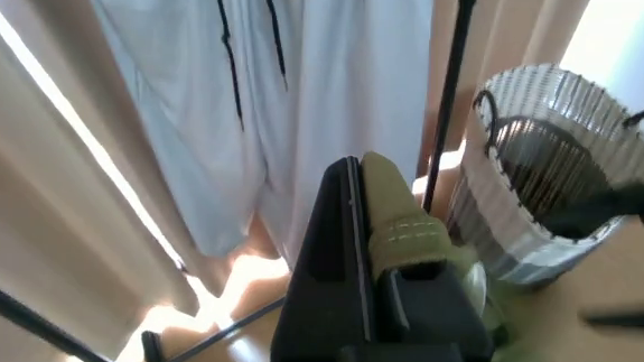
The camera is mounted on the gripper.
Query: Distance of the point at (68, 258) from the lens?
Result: 660 millimeters
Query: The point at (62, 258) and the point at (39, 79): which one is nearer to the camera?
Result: the point at (39, 79)
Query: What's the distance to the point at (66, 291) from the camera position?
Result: 692 millimeters
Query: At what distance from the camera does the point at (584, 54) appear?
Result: 1087 millimeters
